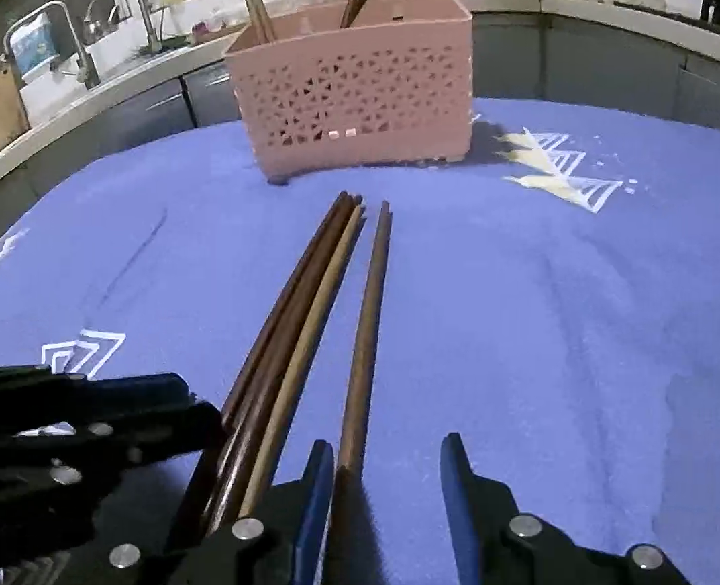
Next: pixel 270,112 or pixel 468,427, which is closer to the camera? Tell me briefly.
Pixel 468,427 sits closer.
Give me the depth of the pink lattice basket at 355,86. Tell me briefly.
I'd say 0.245 meters.
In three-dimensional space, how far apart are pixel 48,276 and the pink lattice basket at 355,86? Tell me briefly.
0.291 meters
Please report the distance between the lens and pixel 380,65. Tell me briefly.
I'd estimate 0.234 meters.
